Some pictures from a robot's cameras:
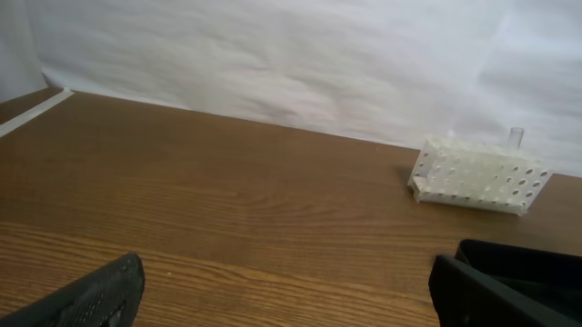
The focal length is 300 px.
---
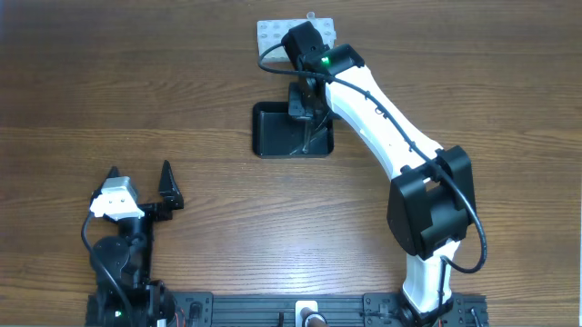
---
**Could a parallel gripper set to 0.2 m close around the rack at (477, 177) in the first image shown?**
Yes

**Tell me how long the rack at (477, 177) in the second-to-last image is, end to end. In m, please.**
Around 0.189 m

